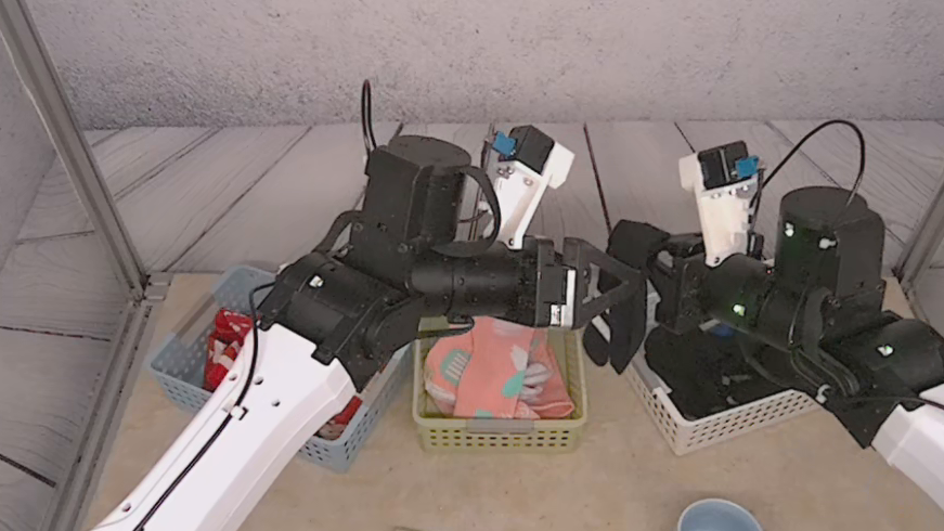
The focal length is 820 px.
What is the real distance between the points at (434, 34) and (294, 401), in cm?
65.1
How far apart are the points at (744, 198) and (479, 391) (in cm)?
47.7
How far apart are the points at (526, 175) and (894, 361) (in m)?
0.283
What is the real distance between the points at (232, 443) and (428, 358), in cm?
59.1
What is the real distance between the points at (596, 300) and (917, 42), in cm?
67.5
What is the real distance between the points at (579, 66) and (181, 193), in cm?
57.9
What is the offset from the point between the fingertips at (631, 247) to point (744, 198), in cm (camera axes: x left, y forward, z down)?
-6.7, -11.1, -2.6
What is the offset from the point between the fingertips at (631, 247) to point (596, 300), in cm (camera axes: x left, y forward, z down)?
5.1, -13.4, 5.4
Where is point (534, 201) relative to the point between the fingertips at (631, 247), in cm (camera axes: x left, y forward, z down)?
9.7, -13.7, -2.0
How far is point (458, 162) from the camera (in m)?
0.542
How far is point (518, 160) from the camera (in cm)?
60.1
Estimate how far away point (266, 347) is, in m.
0.495
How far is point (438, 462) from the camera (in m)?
1.032
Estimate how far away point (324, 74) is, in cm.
103.2
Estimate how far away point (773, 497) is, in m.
0.994
